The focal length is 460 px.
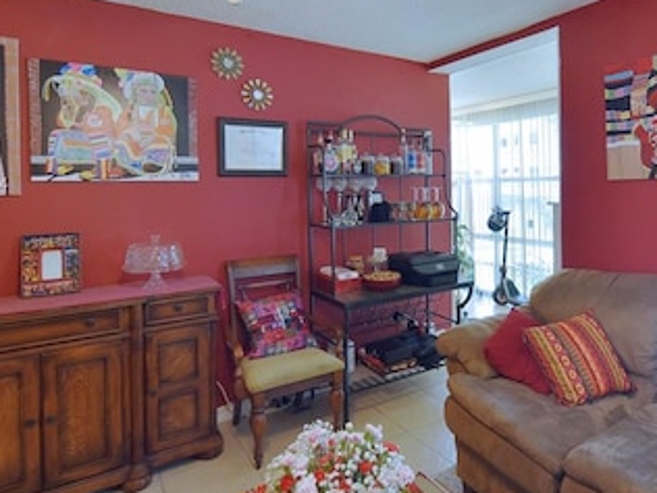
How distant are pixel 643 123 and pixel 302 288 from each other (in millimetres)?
2389

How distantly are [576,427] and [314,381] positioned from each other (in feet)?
4.72

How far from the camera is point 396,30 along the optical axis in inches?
114

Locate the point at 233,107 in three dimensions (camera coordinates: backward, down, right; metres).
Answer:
(-3.05, -0.92, -0.57)

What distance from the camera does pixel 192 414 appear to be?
2.73 meters

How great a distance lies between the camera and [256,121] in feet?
10.2

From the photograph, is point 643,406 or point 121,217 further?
point 121,217

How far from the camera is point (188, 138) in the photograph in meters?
2.94

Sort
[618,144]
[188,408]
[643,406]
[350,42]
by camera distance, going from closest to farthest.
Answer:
[643,406]
[618,144]
[188,408]
[350,42]

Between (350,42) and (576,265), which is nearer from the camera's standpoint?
(576,265)

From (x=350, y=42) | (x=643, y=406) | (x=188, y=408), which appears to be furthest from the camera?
(x=350, y=42)

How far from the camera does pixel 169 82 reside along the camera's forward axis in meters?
2.84

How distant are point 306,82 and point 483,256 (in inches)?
142

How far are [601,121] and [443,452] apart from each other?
6.73 ft

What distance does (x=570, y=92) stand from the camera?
254 cm

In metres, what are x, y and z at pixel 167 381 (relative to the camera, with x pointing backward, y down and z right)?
(-2.66, 0.65, -0.77)

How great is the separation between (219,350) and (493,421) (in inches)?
73.8

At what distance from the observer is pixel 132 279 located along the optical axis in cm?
292

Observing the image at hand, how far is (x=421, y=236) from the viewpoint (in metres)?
3.78

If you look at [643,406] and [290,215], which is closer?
[643,406]

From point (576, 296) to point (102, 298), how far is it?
239 centimetres

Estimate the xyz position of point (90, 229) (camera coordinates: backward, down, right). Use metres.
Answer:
(-2.81, -0.13, -1.24)

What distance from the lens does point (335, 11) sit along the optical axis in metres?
2.62
